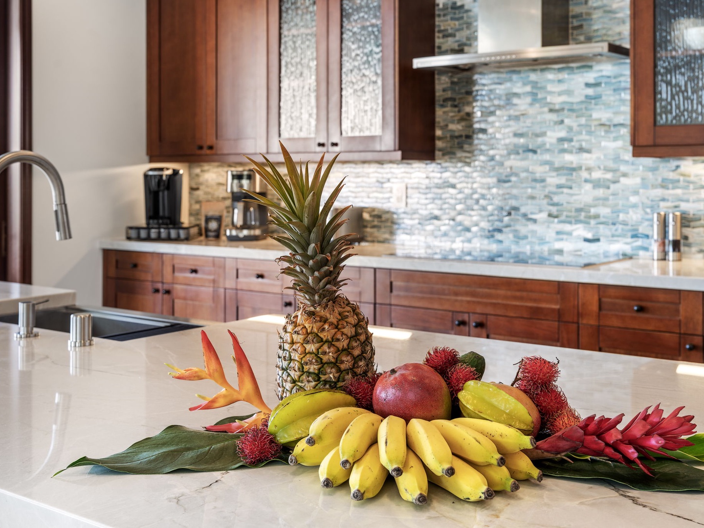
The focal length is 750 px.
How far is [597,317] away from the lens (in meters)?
2.89

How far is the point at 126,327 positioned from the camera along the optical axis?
234 centimetres

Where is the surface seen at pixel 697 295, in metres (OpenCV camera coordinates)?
(1.25, 0.11, 2.67)

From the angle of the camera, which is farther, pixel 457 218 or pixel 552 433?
pixel 457 218

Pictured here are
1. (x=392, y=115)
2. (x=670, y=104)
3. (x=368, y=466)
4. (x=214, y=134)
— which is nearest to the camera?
(x=368, y=466)

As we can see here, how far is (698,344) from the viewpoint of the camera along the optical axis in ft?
8.81

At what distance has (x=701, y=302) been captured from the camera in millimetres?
2667

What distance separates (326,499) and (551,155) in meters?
3.04

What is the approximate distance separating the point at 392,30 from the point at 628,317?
5.97ft

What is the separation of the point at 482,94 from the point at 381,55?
0.56 metres

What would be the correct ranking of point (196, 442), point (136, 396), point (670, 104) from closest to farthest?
point (196, 442) < point (136, 396) < point (670, 104)

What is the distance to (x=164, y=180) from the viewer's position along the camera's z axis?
177 inches

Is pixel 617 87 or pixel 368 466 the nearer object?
pixel 368 466

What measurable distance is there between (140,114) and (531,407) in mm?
4148

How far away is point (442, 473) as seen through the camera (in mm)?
833

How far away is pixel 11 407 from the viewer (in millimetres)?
1278

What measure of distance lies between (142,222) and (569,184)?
265cm

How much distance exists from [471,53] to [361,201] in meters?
1.06

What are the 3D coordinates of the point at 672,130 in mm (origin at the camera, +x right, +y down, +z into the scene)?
(1290, -536, 2975)

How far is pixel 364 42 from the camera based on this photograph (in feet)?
12.5

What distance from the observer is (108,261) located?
14.7 feet

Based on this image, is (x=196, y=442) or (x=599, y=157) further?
(x=599, y=157)

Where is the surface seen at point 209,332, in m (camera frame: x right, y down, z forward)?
(-0.38, 0.18, 1.97)
